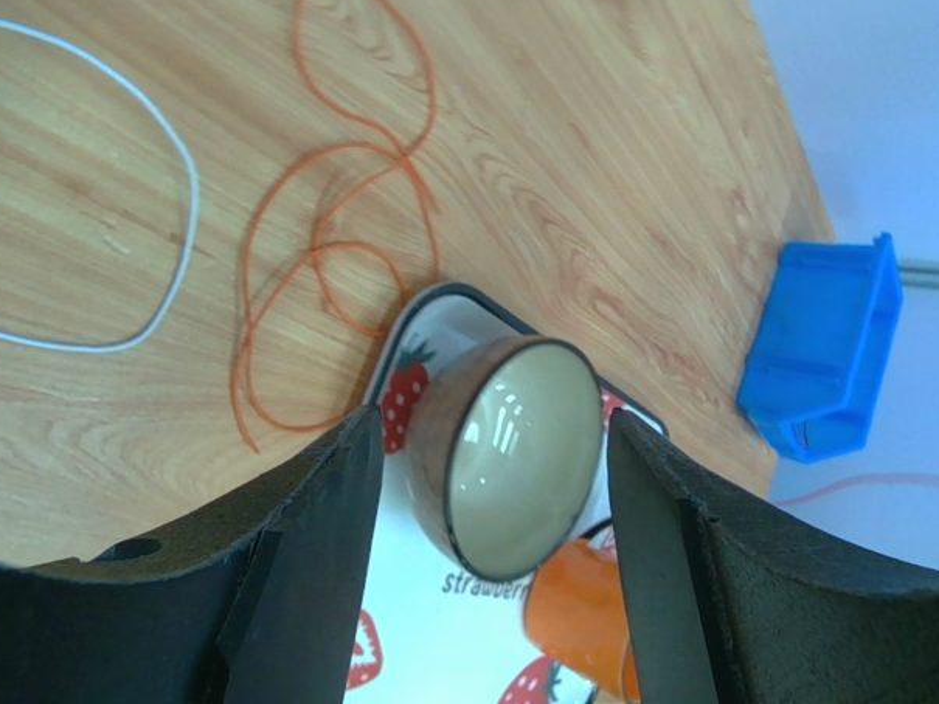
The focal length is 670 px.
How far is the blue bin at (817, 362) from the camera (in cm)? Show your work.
Actual span ~ 25.0 cm
Edge pixels: (791, 457), (846, 245)
Span in the image = sqrt((846 - 791)**2 + (457 - 245)**2) = 219 px
Distance from the camera = focal length * actual span / span in the image = 670 * 25.0 / 219 = 76.5 cm
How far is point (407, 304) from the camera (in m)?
0.34
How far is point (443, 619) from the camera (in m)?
0.41
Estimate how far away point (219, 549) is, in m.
0.07
